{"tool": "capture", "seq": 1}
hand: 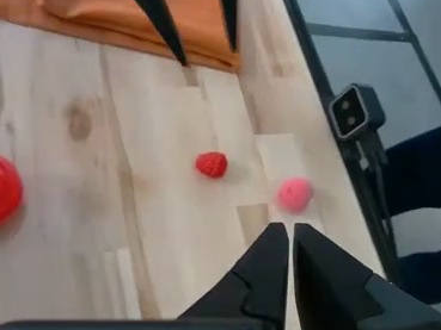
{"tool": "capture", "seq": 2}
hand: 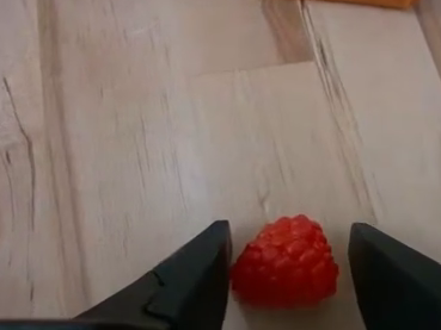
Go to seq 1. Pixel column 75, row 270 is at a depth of 28 cm.
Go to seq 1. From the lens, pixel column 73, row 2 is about 37 cm away.
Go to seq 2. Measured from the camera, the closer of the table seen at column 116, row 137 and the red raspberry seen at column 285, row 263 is the red raspberry.
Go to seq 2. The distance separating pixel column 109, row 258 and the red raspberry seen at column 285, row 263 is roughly 5 cm.
